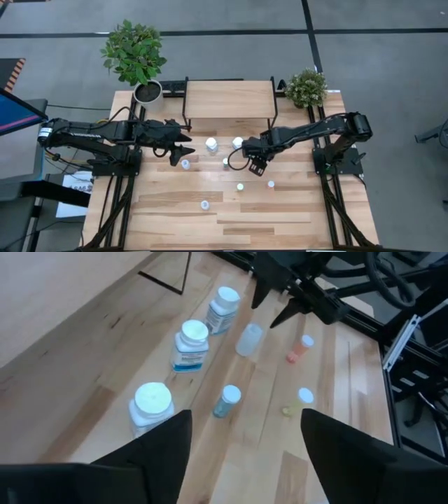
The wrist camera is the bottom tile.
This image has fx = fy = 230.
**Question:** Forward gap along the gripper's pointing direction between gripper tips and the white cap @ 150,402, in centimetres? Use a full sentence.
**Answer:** Moving straight along its axis, the tool tip reaches the level of the white cap @ 150,402 after 12.6 centimetres.

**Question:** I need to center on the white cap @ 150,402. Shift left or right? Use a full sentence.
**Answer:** Aligning the TCP with the white cap @ 150,402 requires a shift to the left.

